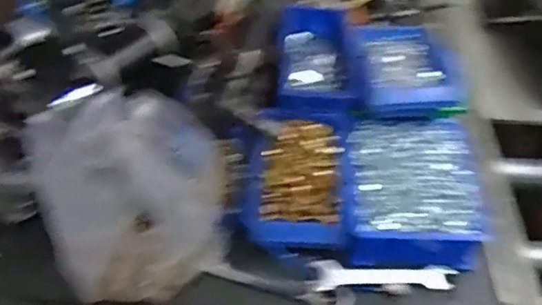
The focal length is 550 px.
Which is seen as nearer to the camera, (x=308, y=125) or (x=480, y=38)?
(x=308, y=125)

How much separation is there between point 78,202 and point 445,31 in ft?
2.310

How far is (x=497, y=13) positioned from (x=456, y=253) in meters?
0.587

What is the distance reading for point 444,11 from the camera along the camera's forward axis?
100.2 cm

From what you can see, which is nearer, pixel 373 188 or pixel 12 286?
pixel 373 188

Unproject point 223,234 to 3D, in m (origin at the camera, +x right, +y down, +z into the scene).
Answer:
(-0.055, 0.096, 0.636)

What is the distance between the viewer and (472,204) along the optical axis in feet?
2.046

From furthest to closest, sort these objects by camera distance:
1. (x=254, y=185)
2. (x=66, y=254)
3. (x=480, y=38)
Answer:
(x=480, y=38) > (x=254, y=185) > (x=66, y=254)

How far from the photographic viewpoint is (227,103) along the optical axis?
66.7cm

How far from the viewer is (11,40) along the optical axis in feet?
2.686

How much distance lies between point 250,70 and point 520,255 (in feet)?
1.346

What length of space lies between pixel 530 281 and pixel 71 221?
20.92 inches

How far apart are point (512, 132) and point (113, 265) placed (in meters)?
0.910

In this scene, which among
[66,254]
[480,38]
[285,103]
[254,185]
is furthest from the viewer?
[480,38]

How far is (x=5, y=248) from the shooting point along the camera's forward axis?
0.670 metres

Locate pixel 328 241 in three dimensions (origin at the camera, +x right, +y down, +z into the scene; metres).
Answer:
(0.067, 0.103, 0.633)

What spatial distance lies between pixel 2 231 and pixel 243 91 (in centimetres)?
33.4

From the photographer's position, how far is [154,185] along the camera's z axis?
2.039 feet

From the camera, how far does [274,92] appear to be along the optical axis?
725mm

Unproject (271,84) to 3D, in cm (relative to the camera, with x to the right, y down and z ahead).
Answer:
(0.0, -8.9, 71.8)

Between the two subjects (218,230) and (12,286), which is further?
(12,286)

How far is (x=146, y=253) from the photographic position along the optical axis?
1.998 ft

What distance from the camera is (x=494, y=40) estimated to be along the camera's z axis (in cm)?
102.8
